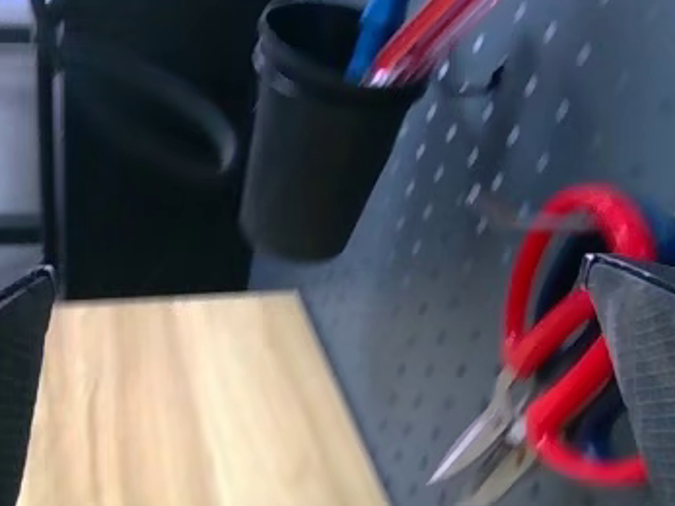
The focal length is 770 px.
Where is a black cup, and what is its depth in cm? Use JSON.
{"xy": [325, 129], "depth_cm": 33.9}
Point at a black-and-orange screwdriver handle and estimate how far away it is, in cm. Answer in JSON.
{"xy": [619, 220], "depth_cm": 23.9}
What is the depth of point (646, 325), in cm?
9.2
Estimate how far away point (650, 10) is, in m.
0.260
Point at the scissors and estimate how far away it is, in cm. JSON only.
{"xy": [549, 415], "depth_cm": 24.7}
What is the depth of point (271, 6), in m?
0.368
